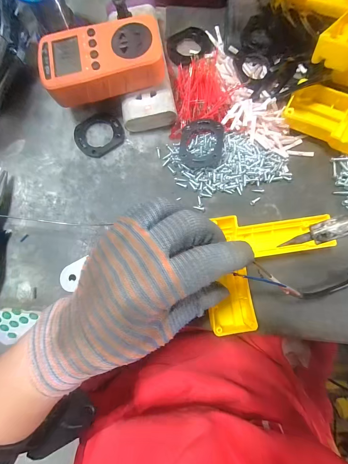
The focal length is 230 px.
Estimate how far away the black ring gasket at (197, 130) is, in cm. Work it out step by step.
Edges: (200, 120), (200, 169)
Physical size ≈ 5.8 cm
Size in the image = 169 - 120 = 49 px
Depth = focal length × physical size / size in the image = 230 × 5.8 / 49 = 27.2 cm
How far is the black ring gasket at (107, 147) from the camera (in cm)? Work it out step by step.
Edges: (78, 147), (120, 122)
Physical size ≈ 6.1 cm
Size in the image = √((120 - 78)² + (147 - 122)²) = 49 px
Depth = focal length × physical size / size in the image = 230 × 6.1 / 49 = 28.6 cm
